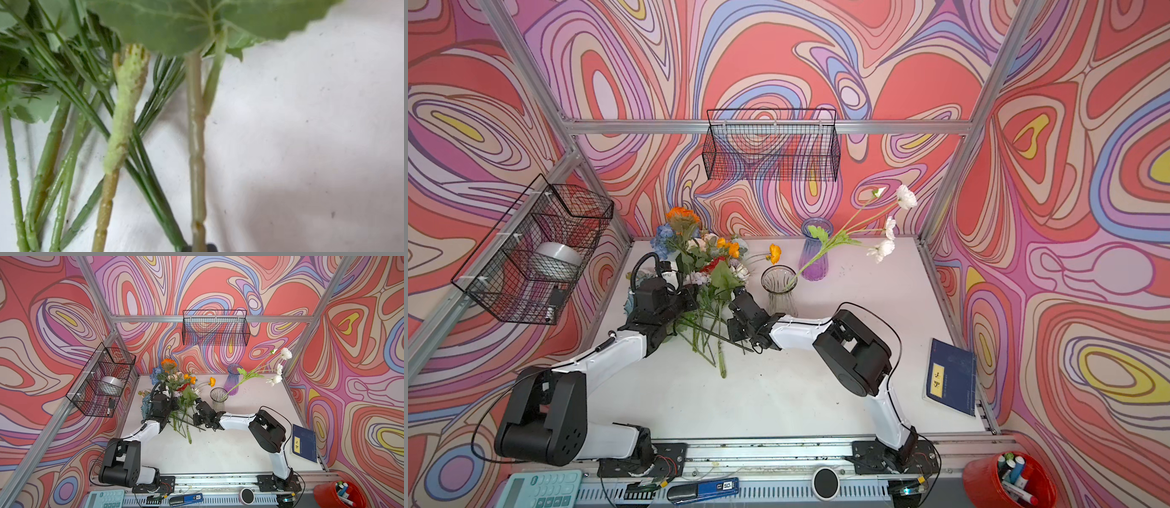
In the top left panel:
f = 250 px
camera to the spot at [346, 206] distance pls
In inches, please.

That's 4.5 in.

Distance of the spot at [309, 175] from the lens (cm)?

12.1 cm or so.

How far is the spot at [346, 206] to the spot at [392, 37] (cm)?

I'd say 8.0 cm.

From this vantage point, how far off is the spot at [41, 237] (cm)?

About 16.5 cm from the camera.

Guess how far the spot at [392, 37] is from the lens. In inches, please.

It's roughly 4.8 in from the lens.

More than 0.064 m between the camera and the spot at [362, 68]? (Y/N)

Y

